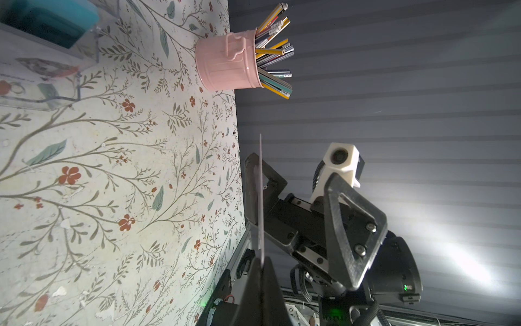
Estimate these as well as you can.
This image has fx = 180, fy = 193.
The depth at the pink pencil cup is 329 mm.
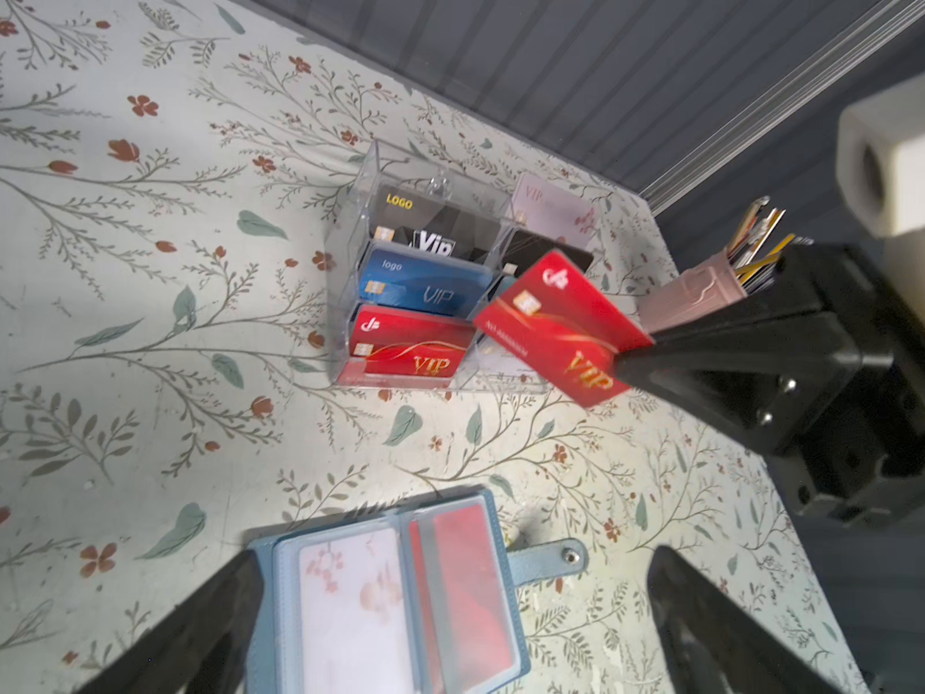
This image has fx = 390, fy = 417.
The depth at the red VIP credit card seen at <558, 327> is 181 mm.
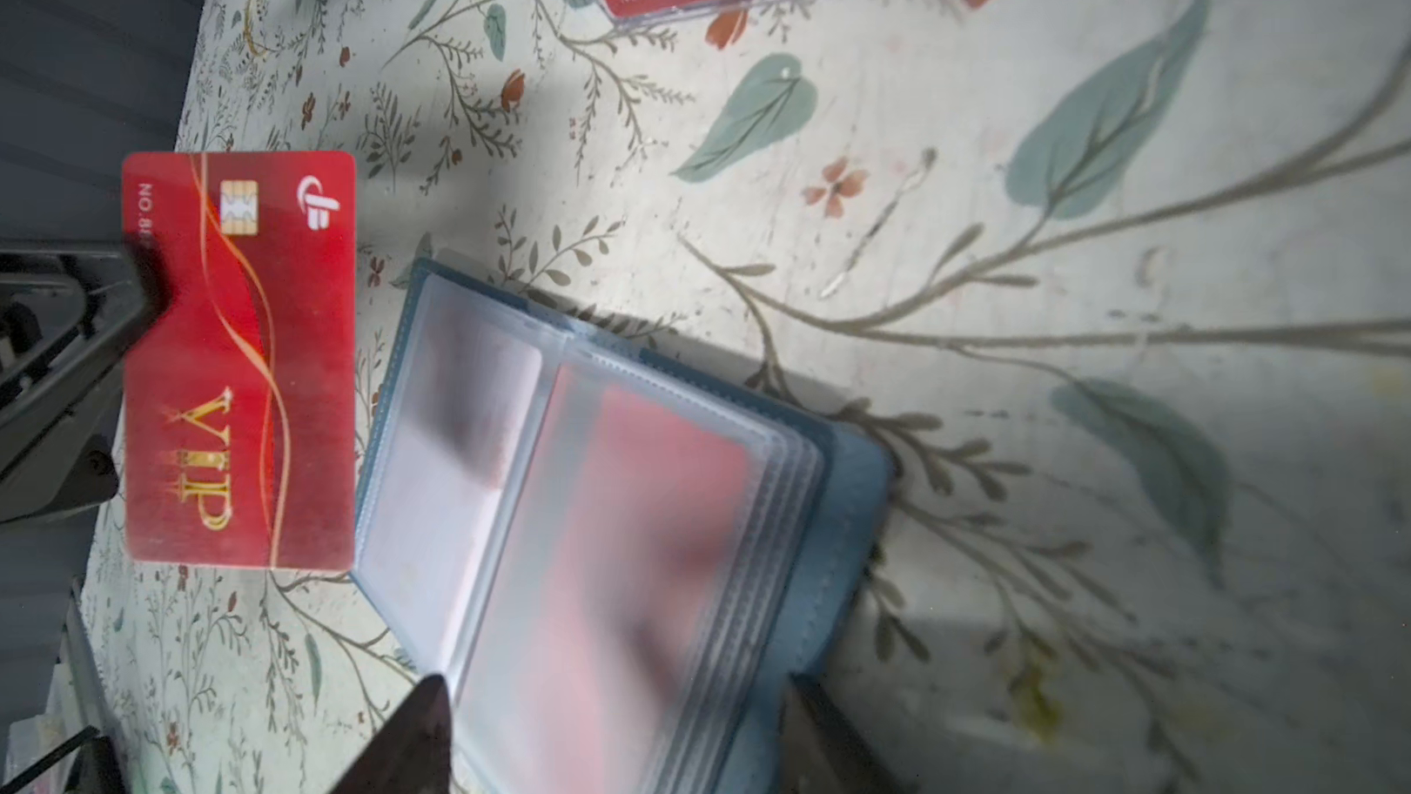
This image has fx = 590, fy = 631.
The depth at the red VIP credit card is 129 mm.
